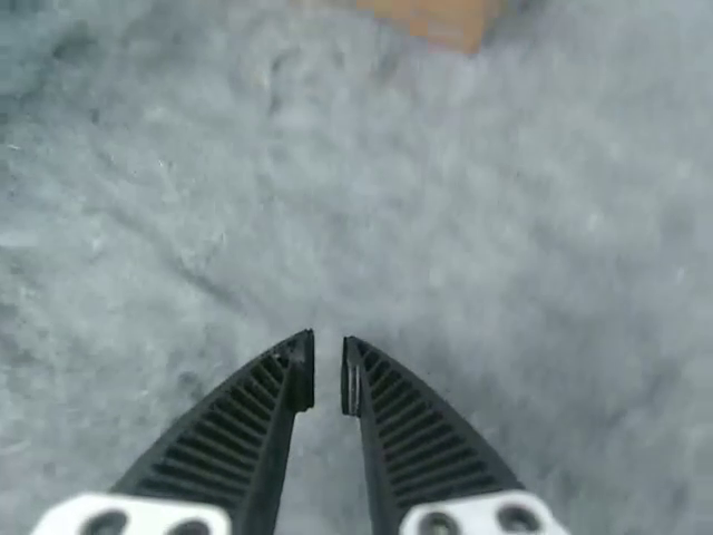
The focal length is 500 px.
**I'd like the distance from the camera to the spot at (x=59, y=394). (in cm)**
roughly 14.4 cm

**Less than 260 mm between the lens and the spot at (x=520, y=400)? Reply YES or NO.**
YES

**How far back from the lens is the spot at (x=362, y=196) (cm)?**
roughly 17.9 cm

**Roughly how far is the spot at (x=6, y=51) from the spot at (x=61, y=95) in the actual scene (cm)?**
roughly 2.8 cm

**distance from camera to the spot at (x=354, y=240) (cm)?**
roughly 17.3 cm

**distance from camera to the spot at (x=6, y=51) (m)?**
roughly 0.176 m

